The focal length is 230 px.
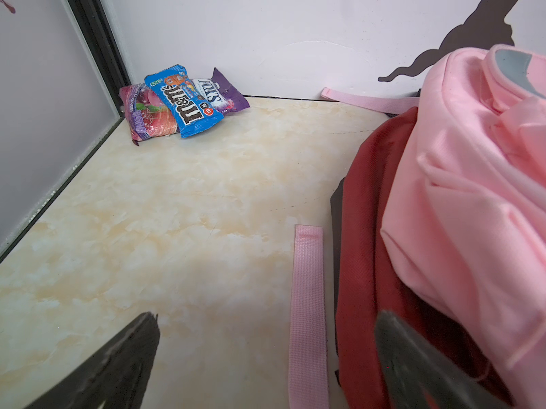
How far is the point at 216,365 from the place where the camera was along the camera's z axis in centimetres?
15.2

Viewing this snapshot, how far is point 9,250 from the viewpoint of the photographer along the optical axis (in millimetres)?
230

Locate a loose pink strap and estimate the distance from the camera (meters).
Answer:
(307, 312), 0.175 meters

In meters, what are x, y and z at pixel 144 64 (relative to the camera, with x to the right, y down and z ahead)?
(-0.234, -0.239, 0.400)

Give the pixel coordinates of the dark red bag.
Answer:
(362,247)

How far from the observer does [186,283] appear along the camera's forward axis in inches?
7.28

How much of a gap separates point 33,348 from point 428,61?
57.6 centimetres

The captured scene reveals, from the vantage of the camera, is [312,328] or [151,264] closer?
[312,328]

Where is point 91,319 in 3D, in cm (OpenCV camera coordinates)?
(-13.4, 7.9, 16.4)

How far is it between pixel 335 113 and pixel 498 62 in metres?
0.216

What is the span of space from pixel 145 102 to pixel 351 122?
0.992 ft

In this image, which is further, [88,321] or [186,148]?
[186,148]

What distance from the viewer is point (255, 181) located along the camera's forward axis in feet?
0.868

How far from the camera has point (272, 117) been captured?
359 mm

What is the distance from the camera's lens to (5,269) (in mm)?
182

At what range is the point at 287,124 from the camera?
0.347m

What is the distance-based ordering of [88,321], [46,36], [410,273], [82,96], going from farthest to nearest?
[82,96], [46,36], [88,321], [410,273]

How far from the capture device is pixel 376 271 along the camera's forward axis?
0.470 ft

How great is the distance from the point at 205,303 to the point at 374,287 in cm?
12.1
